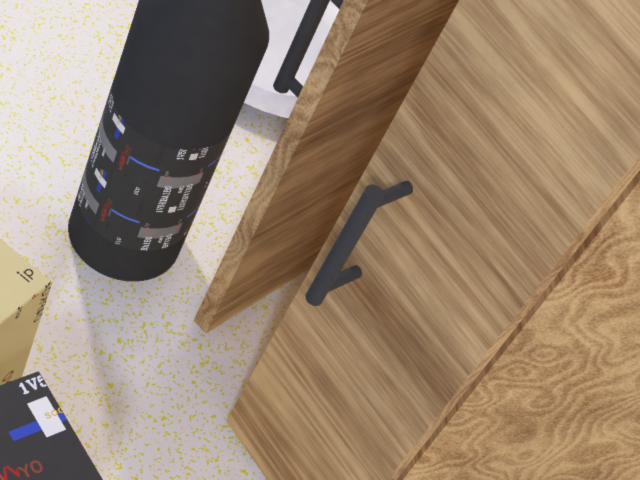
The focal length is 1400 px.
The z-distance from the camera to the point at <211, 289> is 1011 millimetres.
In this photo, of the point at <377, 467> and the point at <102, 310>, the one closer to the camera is the point at <377, 467>.
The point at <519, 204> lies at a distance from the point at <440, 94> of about 71 millimetres.
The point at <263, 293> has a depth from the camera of 1070 millimetres.
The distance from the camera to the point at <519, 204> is 704 millimetres.
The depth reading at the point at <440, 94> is 722 millimetres.
